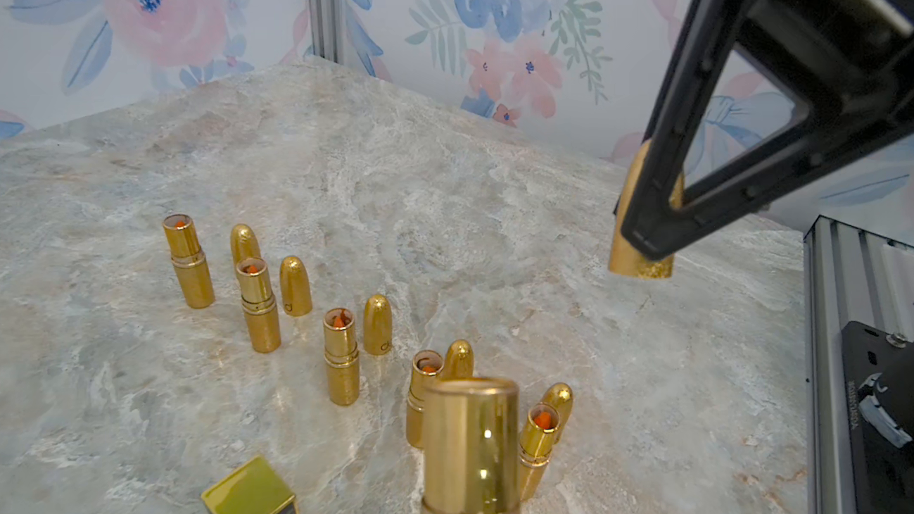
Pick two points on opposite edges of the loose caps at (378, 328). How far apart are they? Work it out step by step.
Actual size ≈ 4.1 cm
Endpoints: (378, 293), (378, 355)
Size in the image = 355 − 293 = 62 px
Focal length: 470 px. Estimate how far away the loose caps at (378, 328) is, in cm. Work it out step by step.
Distance = focal length × actual size ÷ size in the image = 470 × 4.1 ÷ 62 = 31.1 cm
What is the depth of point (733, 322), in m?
0.39
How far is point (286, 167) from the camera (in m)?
0.47
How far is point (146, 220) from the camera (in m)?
0.39
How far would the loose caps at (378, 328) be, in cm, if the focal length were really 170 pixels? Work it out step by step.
Distance = focal length × actual size ÷ size in the image = 170 × 4.1 ÷ 62 = 11.2 cm
